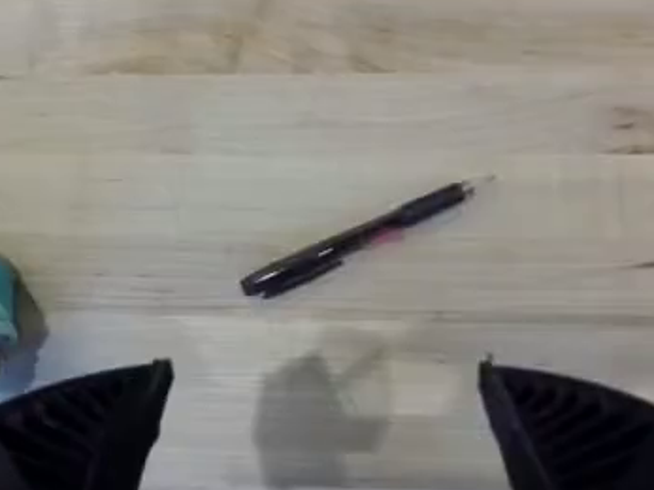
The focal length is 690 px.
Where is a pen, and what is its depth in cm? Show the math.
Pixel: (359, 236)
Edge pixels: (242, 293), (476, 189)
Span in the image = sqrt((476 - 242)^2 + (293 - 189)^2) = 256 px
Real span: about 13.8 cm
Depth = focal length * real span / span in the image = 690 * 13.8 / 256 = 37.2 cm
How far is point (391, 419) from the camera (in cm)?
36.6
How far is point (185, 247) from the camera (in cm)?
38.3
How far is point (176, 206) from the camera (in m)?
0.385
